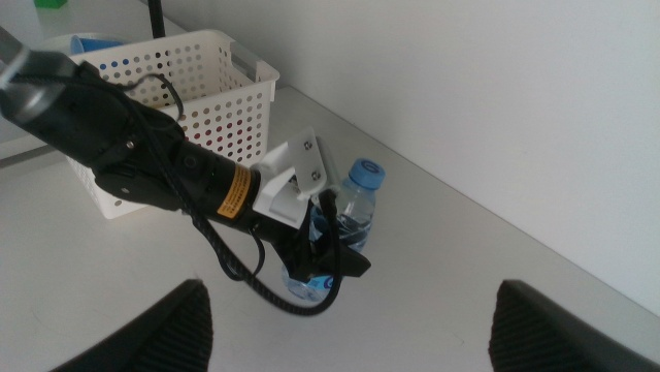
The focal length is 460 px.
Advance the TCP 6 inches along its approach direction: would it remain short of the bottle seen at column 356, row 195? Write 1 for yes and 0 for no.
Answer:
1
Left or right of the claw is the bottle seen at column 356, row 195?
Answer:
Right.
